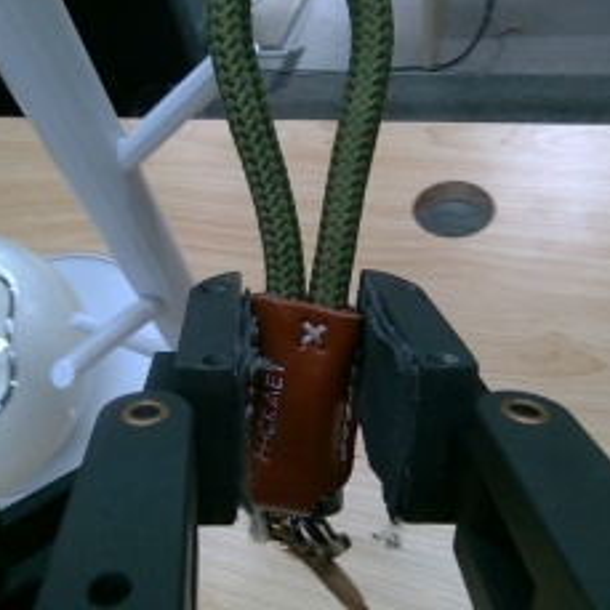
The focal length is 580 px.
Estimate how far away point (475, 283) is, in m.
0.33
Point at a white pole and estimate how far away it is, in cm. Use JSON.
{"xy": [9, 3], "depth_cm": 12.2}
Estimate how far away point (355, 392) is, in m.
0.10
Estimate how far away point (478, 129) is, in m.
0.40
